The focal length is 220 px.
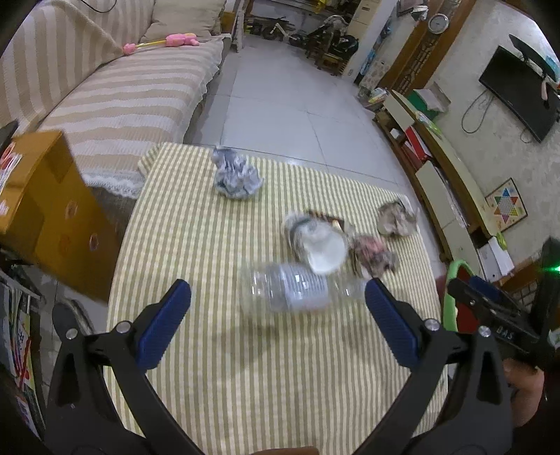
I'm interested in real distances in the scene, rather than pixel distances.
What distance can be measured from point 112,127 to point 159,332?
1.743 feet

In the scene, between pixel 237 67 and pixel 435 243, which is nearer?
pixel 435 243

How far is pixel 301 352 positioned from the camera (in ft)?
0.707

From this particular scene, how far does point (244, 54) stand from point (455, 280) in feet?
9.207

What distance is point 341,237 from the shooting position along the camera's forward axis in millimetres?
218

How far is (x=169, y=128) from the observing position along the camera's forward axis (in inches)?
17.08

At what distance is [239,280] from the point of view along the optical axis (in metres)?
0.242

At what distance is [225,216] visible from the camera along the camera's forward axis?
0.283 m

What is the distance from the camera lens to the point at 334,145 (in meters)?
1.311

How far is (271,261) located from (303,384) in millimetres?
160

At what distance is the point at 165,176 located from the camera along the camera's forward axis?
28.5 centimetres

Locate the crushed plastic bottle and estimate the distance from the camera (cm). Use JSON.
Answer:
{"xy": [298, 291], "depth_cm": 19.9}

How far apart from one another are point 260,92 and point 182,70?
0.958m

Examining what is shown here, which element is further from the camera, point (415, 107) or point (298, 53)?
point (298, 53)

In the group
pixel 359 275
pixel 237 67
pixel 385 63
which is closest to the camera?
pixel 359 275

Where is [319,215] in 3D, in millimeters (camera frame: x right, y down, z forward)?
(57, -7, 306)

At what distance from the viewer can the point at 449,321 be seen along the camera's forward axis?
27.6 cm

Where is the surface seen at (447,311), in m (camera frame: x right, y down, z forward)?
(0.318, 0.173, 0.287)
